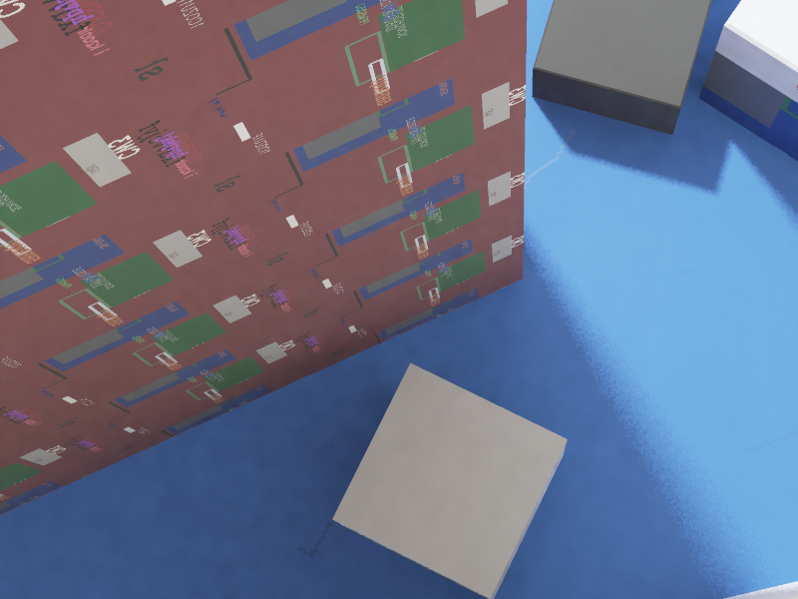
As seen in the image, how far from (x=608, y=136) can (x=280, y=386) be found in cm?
9.8

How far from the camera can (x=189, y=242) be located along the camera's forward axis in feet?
0.892

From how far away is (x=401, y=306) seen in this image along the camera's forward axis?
390 millimetres

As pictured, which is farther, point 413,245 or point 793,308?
point 793,308

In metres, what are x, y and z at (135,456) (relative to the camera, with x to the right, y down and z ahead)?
(-0.062, 0.037, 0.421)

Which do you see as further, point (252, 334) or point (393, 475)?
point (393, 475)

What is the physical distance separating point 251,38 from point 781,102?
215 mm

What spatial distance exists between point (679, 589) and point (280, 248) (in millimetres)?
156

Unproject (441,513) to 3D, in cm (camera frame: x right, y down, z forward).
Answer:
(0.9, 4.5, 37.7)

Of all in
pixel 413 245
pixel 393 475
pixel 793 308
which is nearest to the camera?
pixel 413 245

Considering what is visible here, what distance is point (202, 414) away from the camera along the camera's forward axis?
1.345 feet

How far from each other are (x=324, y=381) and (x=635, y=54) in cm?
10.4

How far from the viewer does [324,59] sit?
8.72 inches

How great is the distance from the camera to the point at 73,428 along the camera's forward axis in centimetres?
36.3

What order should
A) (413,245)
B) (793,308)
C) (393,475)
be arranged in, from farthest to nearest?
(793,308)
(393,475)
(413,245)

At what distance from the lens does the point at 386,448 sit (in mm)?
380

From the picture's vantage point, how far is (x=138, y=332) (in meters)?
0.312

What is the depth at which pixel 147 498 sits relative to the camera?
1.374 ft

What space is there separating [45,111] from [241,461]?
8.97 inches

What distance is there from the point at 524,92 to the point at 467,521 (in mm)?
129

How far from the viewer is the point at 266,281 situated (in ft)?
1.037

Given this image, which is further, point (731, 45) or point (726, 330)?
point (726, 330)

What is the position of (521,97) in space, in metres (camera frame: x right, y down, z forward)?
(0.019, -0.031, 0.275)
